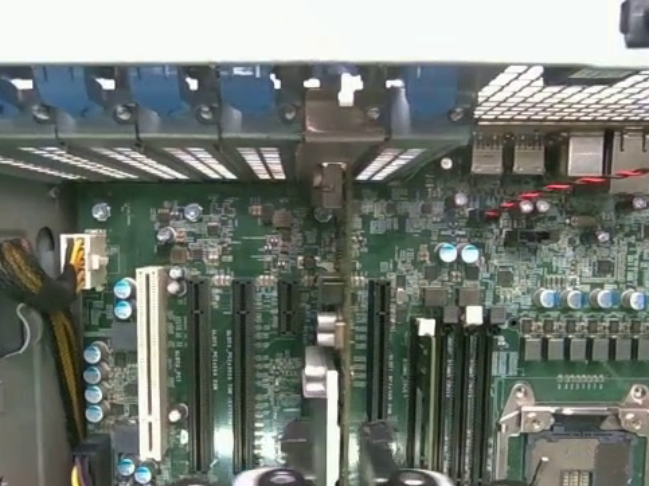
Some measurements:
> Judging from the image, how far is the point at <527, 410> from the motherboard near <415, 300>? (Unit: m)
0.072
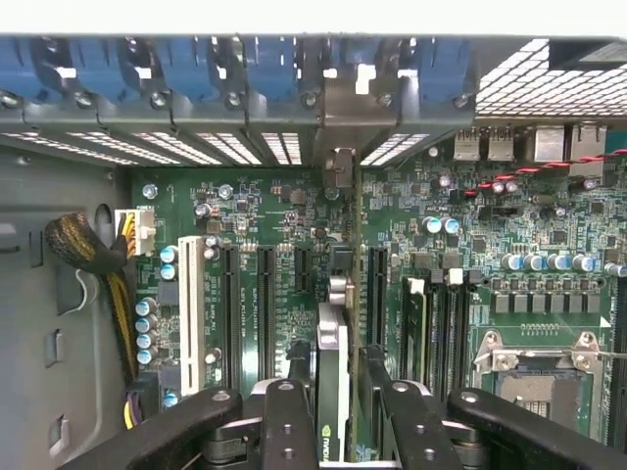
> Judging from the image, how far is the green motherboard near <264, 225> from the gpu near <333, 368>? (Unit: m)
0.094
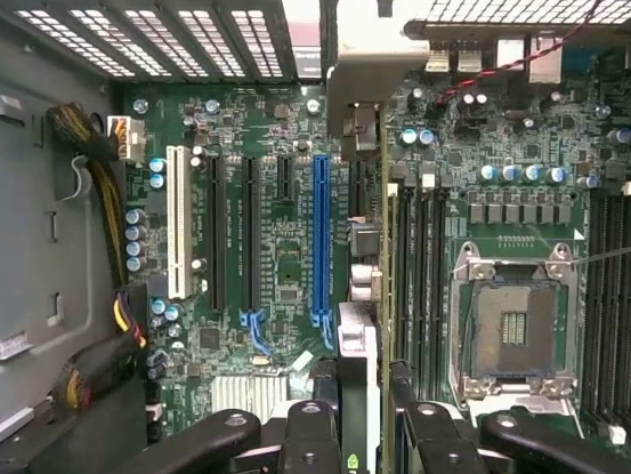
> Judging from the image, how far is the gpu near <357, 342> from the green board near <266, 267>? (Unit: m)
0.138
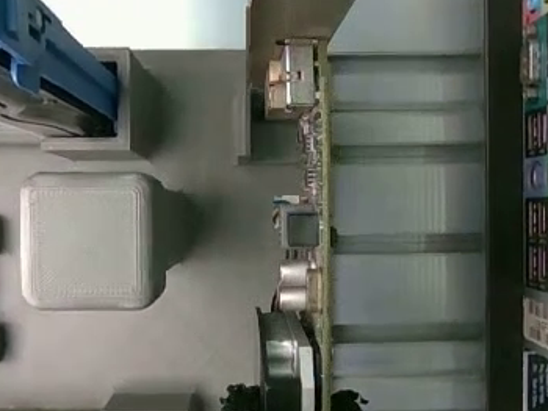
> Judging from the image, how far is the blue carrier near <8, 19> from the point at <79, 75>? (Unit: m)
0.062
